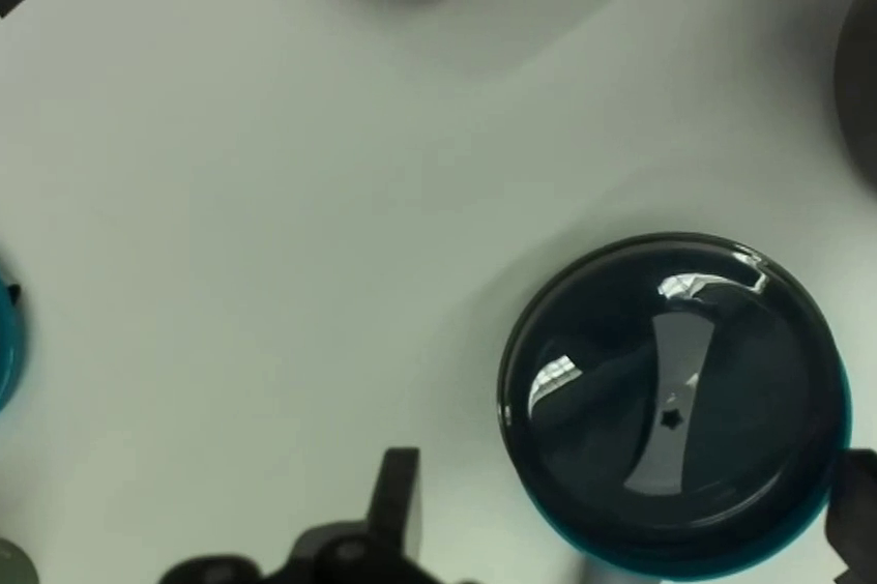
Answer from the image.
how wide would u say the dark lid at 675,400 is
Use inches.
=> 4.4 inches
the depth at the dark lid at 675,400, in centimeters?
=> 25.9 centimeters
